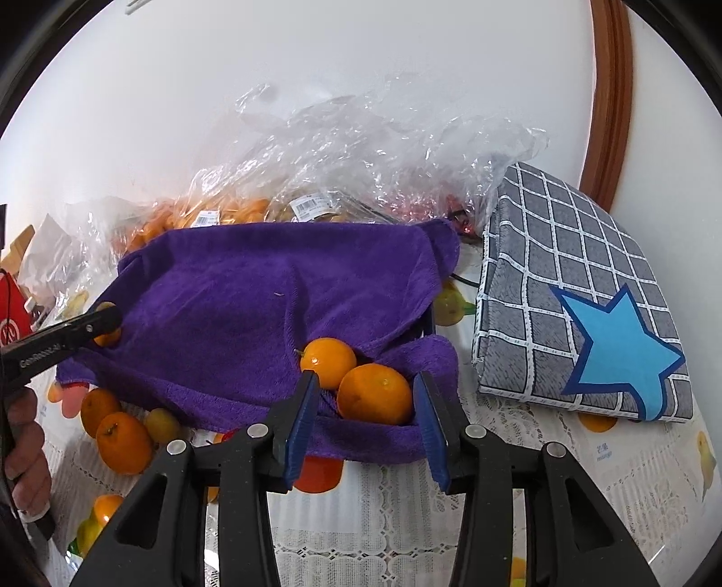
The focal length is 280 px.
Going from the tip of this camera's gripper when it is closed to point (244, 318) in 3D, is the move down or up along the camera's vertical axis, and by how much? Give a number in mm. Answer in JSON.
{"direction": "up", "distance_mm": 27}

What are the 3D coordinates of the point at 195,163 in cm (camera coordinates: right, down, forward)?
(-28.6, -24.2, 36.0)

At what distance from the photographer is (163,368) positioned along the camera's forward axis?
0.581ft

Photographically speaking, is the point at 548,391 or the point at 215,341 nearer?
the point at 548,391

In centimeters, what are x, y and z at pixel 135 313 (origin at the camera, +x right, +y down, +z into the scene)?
(-24.9, 0.7, 22.5)

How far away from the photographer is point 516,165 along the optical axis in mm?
291

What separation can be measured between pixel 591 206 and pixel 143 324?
55.1 cm

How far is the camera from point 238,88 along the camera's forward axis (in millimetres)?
296

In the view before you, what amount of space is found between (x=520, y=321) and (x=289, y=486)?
187 millimetres

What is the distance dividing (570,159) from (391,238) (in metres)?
0.416

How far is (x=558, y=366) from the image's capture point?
15.1cm

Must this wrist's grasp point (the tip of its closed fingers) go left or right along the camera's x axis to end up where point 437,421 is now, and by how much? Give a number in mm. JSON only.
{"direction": "right", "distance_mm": 23}

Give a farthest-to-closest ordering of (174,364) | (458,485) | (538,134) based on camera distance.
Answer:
(538,134)
(174,364)
(458,485)

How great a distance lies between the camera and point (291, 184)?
0.332 m

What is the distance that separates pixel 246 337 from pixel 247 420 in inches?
3.66

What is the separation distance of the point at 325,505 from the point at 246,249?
265 mm

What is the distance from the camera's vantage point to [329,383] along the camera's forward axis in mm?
155

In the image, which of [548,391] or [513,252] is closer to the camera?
[548,391]

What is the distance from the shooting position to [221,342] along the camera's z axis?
0.652 ft

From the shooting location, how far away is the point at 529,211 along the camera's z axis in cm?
25.4

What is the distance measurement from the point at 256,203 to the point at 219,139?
0.151 metres

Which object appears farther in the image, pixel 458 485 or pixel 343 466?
pixel 343 466

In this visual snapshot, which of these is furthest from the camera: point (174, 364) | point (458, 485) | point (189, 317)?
point (189, 317)

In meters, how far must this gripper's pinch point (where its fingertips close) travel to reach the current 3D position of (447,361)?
0.047

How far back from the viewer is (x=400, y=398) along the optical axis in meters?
0.135

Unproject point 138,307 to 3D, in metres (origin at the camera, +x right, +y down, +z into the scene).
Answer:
(-0.251, 0.001, 0.233)

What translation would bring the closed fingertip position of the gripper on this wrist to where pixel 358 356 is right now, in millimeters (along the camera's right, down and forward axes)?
(-5, -6, 42)
